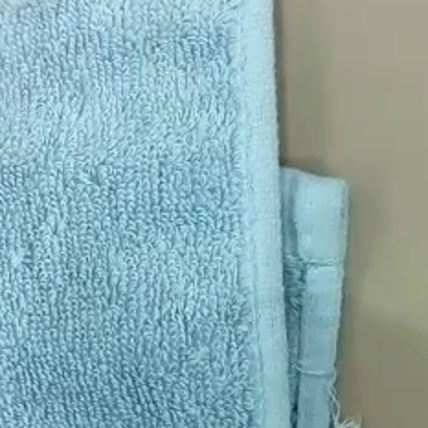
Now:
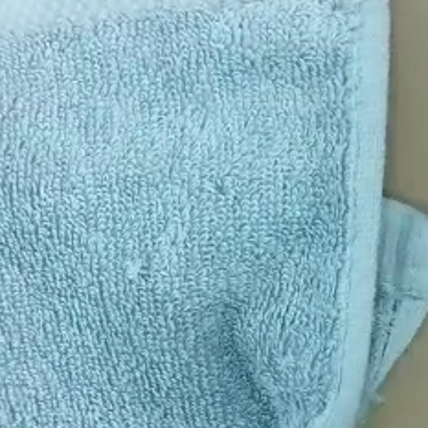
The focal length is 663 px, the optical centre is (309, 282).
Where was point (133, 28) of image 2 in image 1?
[14, 15]
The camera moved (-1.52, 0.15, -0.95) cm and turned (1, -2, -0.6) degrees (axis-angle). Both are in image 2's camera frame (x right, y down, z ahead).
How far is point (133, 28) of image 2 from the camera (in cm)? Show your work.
Match in image 1: (14, 15)
Lens distortion: too large to triangulate
Estimated depth ≈ 12.5 cm
